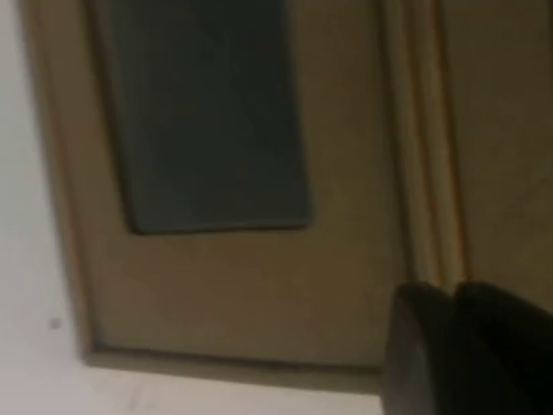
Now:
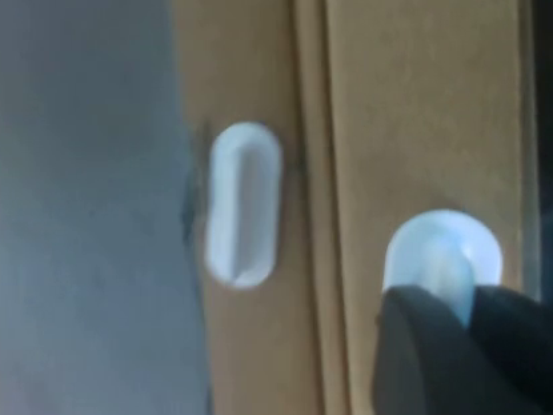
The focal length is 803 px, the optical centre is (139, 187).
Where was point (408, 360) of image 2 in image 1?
on the gripper
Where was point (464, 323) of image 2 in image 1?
on the gripper
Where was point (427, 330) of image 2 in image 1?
on the gripper
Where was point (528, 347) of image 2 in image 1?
on the gripper
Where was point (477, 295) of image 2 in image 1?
on the gripper
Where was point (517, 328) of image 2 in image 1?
on the gripper
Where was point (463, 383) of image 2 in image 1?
on the gripper
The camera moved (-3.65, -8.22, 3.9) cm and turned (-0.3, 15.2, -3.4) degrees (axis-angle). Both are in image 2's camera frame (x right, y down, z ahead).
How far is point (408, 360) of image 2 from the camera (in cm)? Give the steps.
In image 1: it moves with the camera, so can't triangulate
Estimated depth ~ 10.0 cm
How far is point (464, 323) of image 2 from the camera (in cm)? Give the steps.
In image 1: it moves with the camera, so can't triangulate
Estimated depth ~ 10.2 cm
